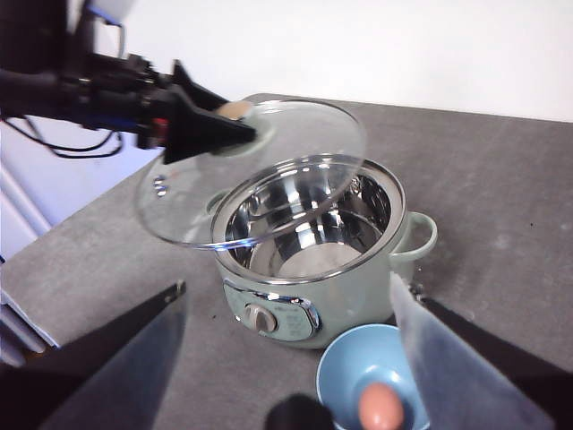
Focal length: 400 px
If an object sitting exactly at the photo's centre swapped places with the brownish egg near 382,406, which way would the brownish egg near 382,406 move, right or left? Answer: left
If someone slid the brownish egg near 382,406 farther out on the gripper's same side, would it move left or right as seen by the camera? Answer: right
Which edge of the steamer, left or right as the camera sees it, should a person grab to hold it at the end farthest from the gripper? Answer: right
